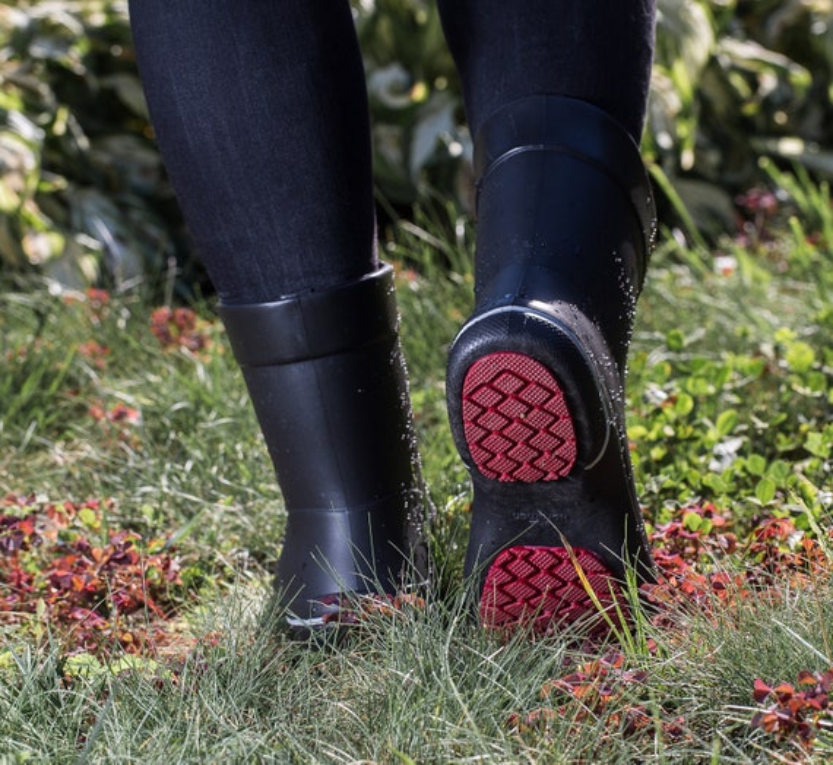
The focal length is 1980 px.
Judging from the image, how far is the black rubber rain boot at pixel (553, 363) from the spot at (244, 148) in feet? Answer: 0.9
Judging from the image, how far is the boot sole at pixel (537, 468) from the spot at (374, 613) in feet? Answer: 0.5
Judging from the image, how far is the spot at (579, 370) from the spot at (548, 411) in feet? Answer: 0.1
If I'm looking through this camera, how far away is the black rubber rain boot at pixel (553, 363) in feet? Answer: 4.1
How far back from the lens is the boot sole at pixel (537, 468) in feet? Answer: 4.2
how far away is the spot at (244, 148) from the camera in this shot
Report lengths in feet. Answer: 4.4
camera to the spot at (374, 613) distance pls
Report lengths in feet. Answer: 4.3
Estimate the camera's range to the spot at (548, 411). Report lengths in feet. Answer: 4.1
